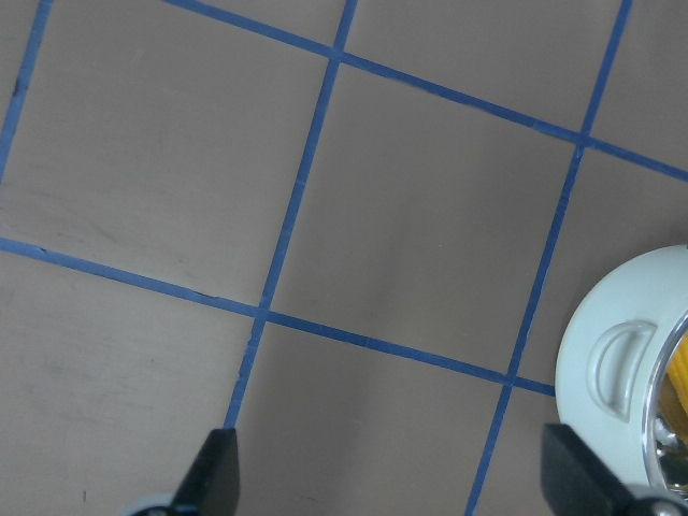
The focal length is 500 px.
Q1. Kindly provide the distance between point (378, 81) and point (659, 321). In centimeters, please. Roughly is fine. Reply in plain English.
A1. roughly 29 centimetres

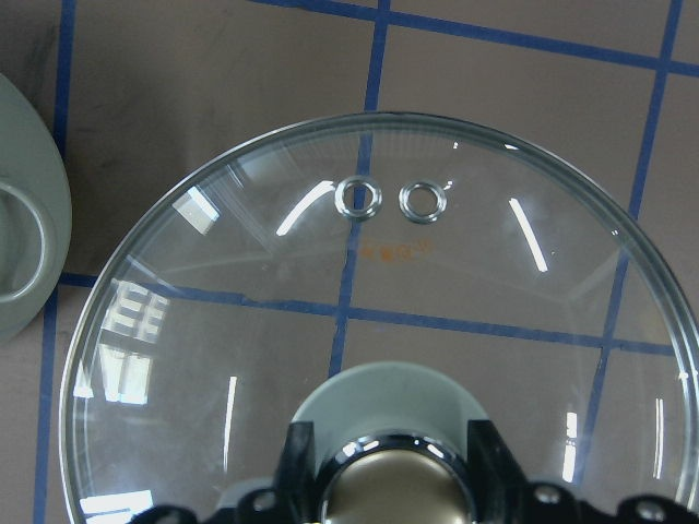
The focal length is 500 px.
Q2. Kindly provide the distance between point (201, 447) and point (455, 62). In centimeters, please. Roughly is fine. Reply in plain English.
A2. roughly 33 centimetres

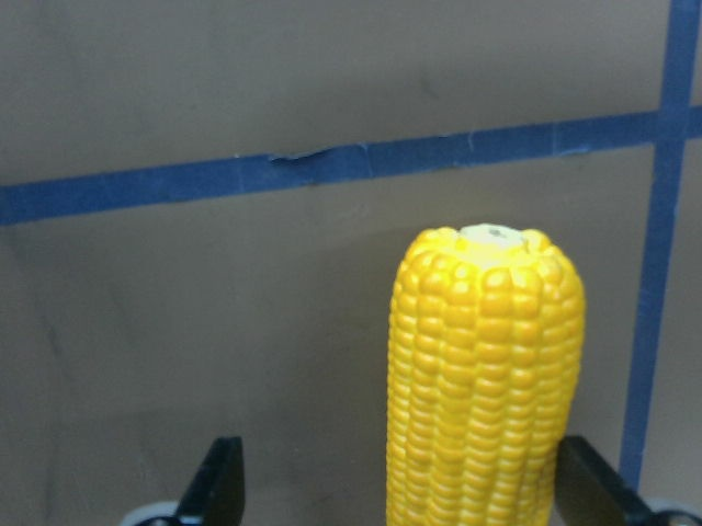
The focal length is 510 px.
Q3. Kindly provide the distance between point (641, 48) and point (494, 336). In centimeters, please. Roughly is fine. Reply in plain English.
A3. roughly 9 centimetres

